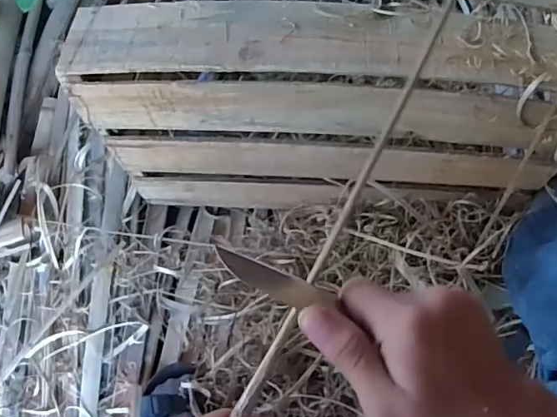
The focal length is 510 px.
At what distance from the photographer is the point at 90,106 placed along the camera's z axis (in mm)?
553

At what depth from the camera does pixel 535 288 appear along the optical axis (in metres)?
0.529

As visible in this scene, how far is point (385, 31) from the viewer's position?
0.495 meters

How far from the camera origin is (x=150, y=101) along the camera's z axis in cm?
53.8

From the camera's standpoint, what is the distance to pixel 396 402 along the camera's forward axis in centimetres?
22.0

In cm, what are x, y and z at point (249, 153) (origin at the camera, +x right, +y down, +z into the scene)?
(-3.6, -6.8, 63.1)

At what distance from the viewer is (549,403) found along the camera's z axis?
24.1cm

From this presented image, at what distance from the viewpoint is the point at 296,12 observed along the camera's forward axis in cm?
50.6

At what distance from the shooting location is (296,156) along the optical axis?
2.133 feet

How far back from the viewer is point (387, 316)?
237 mm
